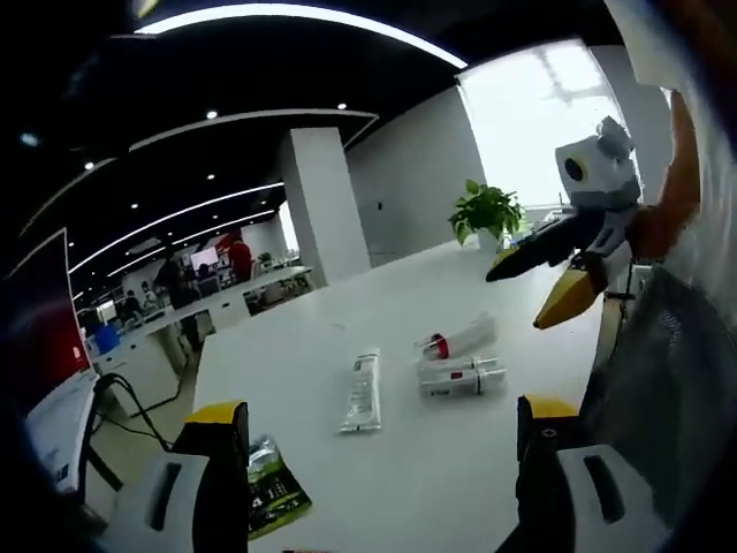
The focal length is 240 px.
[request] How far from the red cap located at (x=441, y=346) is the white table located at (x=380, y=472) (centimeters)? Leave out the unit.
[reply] 23.4
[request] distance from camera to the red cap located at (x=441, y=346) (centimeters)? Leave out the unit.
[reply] 39.4
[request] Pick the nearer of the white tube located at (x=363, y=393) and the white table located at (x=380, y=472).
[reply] white table
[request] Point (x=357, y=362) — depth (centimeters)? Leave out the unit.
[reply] 40.5
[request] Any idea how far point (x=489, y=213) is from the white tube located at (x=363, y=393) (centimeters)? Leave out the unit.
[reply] 102.3
